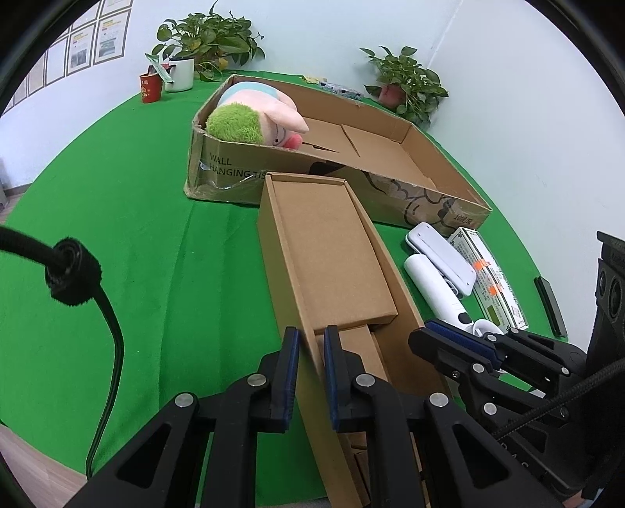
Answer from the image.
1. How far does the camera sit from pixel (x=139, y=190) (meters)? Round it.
Pixel (x=139, y=190) sits about 0.22 m away.
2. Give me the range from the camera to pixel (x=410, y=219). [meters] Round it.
I'd say 0.31 m.
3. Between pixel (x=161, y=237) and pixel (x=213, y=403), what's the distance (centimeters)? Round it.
About 19 cm.
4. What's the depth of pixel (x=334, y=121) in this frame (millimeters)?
About 504 mm from the camera.
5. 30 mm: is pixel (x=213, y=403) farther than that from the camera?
Yes
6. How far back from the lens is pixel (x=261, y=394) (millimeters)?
That's 73 mm.
